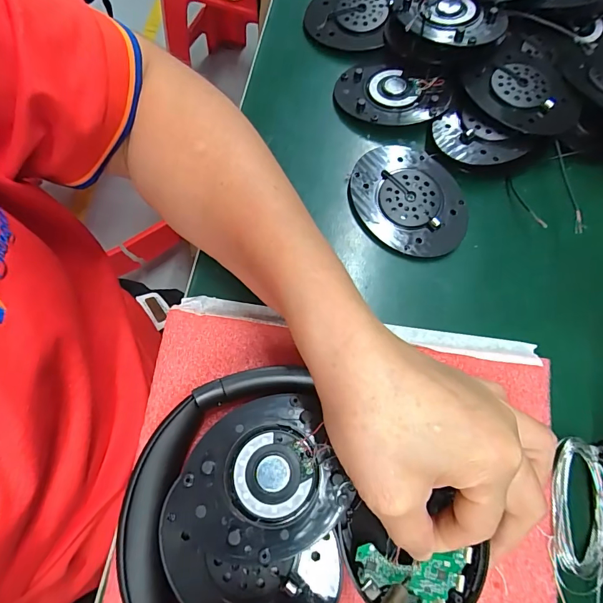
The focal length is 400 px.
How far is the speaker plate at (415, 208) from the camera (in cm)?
27.1
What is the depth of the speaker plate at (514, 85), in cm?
27.9
